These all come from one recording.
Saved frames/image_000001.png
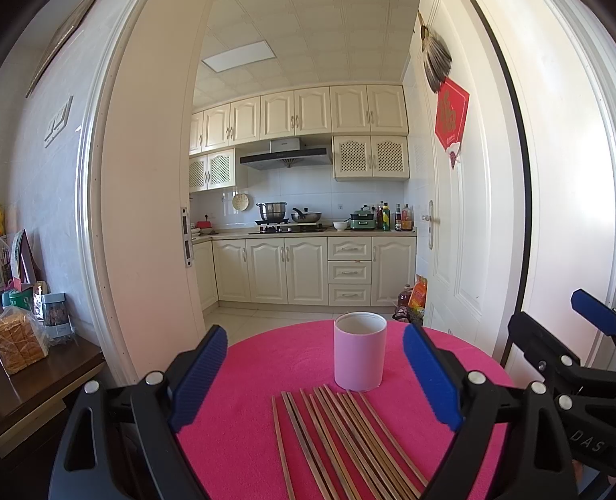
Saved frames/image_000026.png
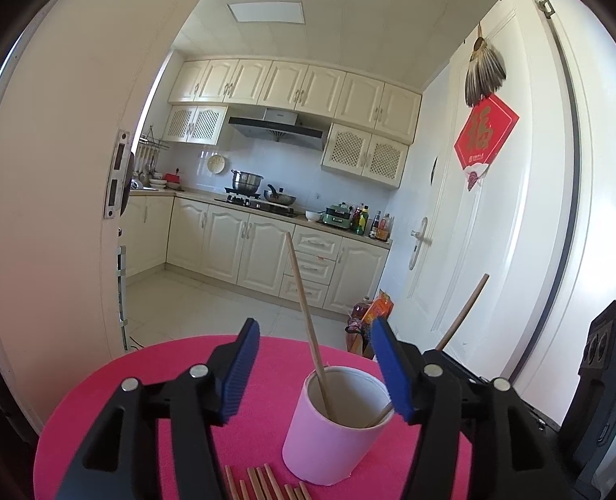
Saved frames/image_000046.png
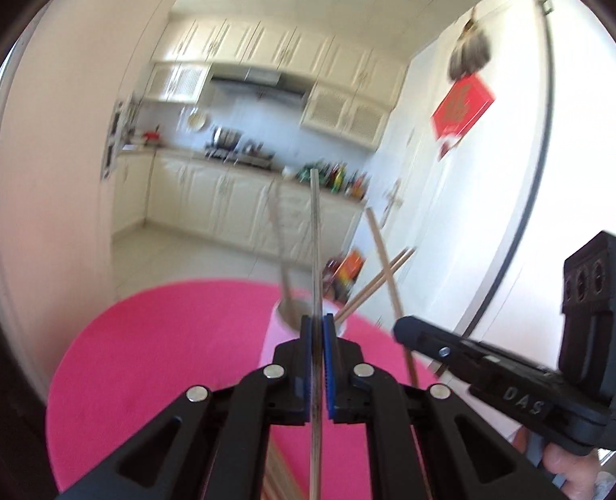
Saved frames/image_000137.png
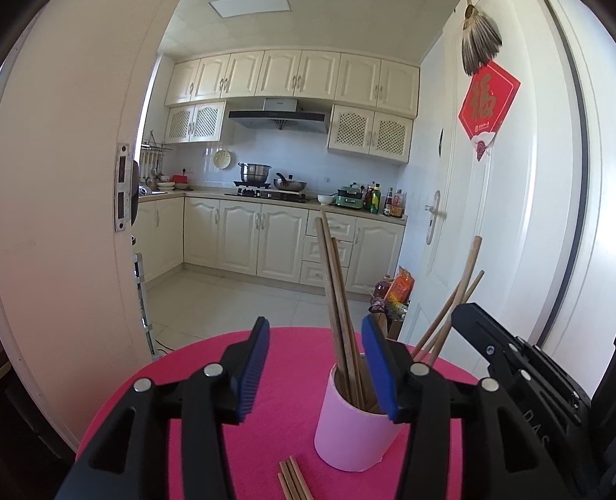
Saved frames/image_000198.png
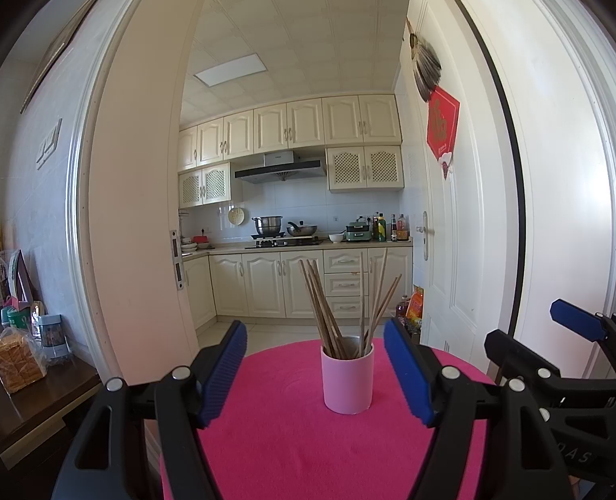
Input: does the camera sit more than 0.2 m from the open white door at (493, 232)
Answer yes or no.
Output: Yes.
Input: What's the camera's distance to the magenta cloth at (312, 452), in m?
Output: 0.24 m.
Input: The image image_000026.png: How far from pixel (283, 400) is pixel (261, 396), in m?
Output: 0.03 m.
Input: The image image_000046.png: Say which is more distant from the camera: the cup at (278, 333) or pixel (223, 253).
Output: Pixel (223, 253).
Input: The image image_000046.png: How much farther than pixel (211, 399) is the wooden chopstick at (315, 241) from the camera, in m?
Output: 0.08 m.
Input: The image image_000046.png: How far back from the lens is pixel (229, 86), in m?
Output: 1.91 m.
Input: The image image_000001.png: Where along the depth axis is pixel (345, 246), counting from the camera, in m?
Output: 2.20 m.
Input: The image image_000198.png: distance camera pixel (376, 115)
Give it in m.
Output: 2.10 m.
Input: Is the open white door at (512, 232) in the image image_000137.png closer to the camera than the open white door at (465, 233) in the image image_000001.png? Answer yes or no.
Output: Yes.
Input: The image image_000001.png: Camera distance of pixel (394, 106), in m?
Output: 2.02 m.
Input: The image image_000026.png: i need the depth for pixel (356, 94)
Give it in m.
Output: 1.91 m.
